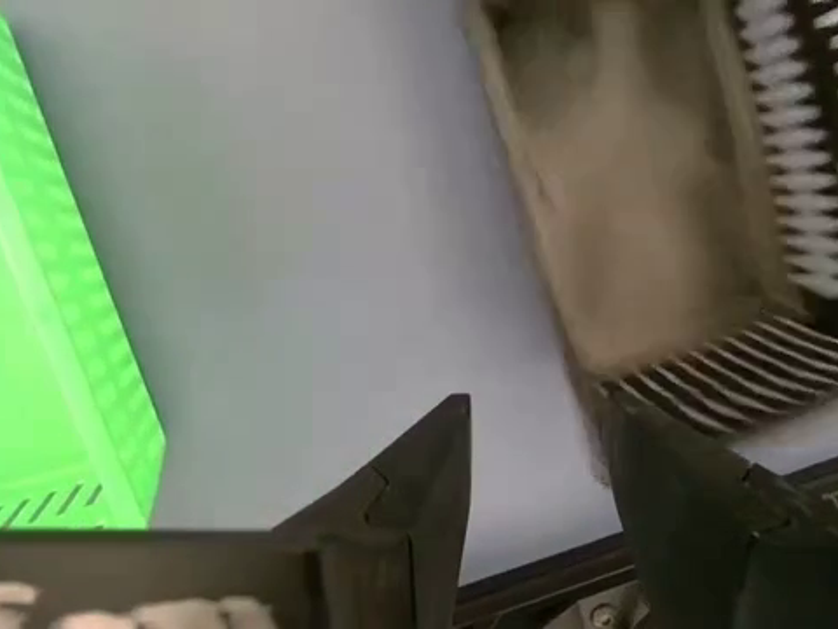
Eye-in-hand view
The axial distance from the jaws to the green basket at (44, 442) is 3 cm.
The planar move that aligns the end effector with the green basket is 13 cm to the left and 3 cm down.
